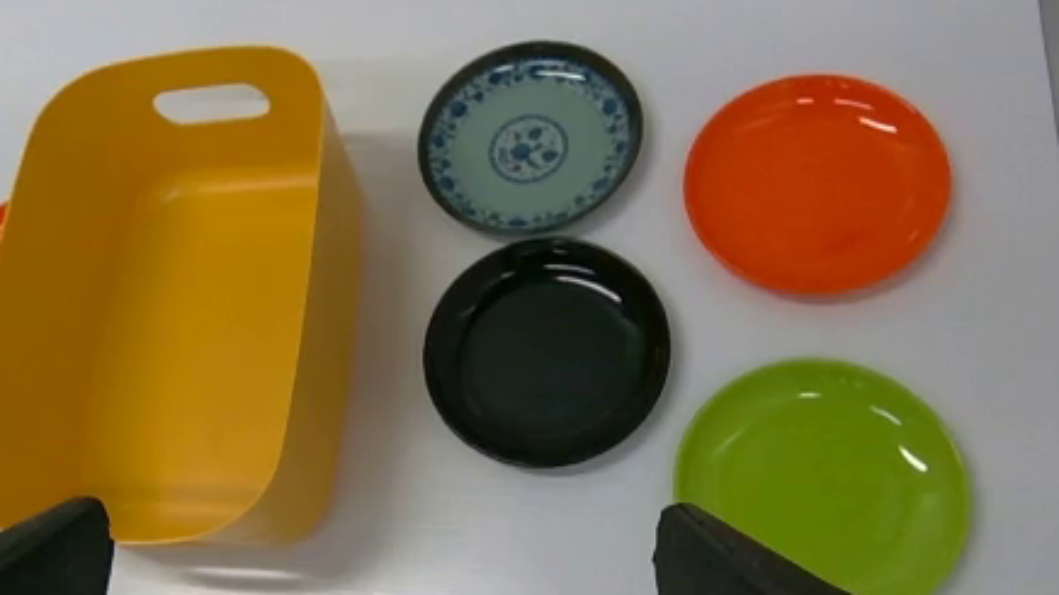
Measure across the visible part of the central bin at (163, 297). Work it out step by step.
True size ≈ 31.9 cm
Edges: (138, 542), (195, 52)
Size in pixels = √((195 - 138)² + (542 - 52)²) = 493 px
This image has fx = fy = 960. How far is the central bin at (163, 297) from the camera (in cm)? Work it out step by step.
Distance from the camera = focal length × true size / size in pixels = 960 × 31.9 / 493 = 62.1 cm
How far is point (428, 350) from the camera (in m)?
0.603
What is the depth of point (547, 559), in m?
0.558
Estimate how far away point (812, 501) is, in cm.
52.7
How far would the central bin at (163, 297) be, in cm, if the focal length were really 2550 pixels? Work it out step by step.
Distance from the camera = focal length × true size / size in pixels = 2550 × 31.9 / 493 = 165.0 cm
